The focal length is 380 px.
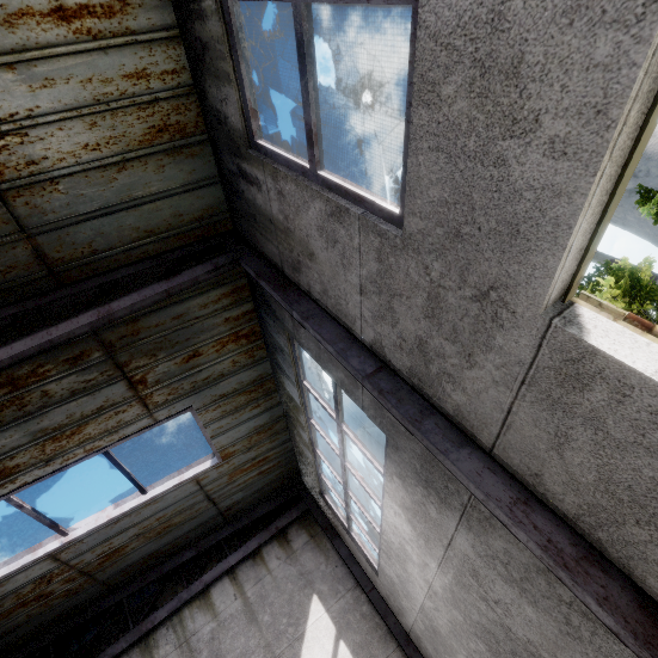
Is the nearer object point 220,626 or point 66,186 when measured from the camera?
point 66,186

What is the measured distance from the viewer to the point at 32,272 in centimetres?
418

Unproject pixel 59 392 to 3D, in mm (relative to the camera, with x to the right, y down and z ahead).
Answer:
(-3688, 857, 5229)

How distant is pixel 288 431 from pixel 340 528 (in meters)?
2.55

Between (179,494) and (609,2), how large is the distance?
30.0 feet

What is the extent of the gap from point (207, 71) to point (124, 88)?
0.87 m

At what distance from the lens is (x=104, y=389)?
558 cm

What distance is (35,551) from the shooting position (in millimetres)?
7019

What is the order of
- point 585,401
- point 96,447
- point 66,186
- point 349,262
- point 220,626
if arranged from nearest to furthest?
point 585,401 < point 349,262 < point 66,186 < point 96,447 < point 220,626

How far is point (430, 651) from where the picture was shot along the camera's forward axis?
7104 millimetres

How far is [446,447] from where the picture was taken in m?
2.73

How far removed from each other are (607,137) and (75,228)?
4712 millimetres

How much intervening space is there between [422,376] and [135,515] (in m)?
7.44

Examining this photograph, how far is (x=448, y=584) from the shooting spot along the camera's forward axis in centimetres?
460

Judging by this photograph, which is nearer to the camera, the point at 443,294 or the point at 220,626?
the point at 443,294

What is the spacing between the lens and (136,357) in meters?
5.52

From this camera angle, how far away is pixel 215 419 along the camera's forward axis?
23.7ft

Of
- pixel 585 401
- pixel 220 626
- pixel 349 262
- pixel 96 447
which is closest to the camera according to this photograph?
pixel 585 401

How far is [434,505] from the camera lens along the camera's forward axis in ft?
12.6

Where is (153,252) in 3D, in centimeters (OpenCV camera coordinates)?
(-219, -96, 473)

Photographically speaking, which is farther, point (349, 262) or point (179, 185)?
point (179, 185)

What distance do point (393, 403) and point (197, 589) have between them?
876cm

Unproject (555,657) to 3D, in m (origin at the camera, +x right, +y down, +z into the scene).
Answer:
(1.87, 2.70, 3.24)
